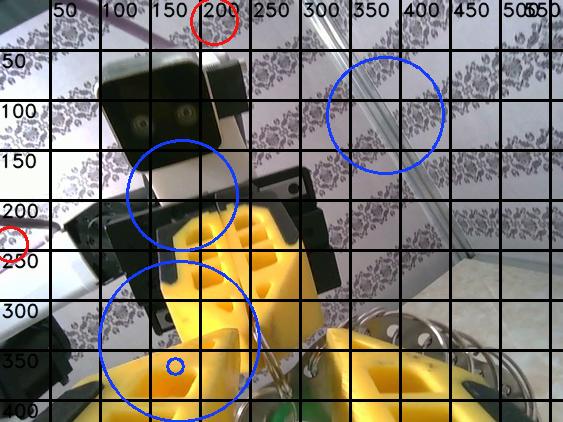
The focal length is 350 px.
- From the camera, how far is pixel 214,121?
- 149 mm
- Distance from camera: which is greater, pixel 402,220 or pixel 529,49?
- pixel 402,220
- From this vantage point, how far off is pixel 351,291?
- 814 mm
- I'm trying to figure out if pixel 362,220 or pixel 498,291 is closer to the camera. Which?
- pixel 498,291
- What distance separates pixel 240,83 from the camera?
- 153 mm
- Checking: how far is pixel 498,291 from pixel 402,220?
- 267 mm
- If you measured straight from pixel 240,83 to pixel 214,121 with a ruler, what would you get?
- 22 mm
